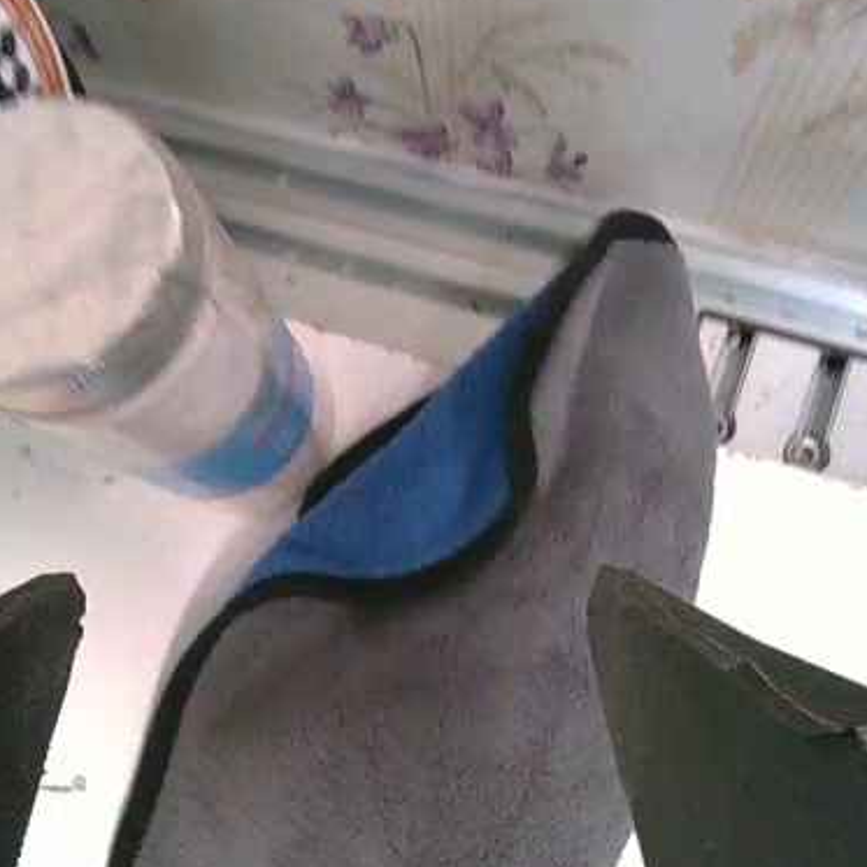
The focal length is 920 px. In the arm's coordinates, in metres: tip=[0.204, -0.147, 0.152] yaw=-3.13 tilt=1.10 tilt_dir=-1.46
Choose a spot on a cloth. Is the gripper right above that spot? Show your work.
Cloth: pixel (377, 823)
Spot straight below the gripper: (398, 641)
Error right in the picture ≈ -0.006 m
Error up in the picture ≈ -0.049 m
Picture right, in the arm's axes = (cos(yaw), sin(yaw)) = (cos(-3.13), sin(-3.13)) = (-1.000, -0.012)
Picture up, in the arm's axes = (-sin(yaw), cos(yaw)) = (0.012, -1.000)
Move = error right × picture right + error up × picture up = -0.006 × (-1.000, -0.012) + (-0.049) × (0.012, -1.000) = (0.005, 0.049) m
Goal = tip + move = (0.204, -0.147) + (0.005, 0.049) = (0.209, -0.098) m
Length of the move = √(0.005² + 0.049²) = 0.049 m
Lined up (within 0.02 m)? 0.049 ≥ 0.02, so no
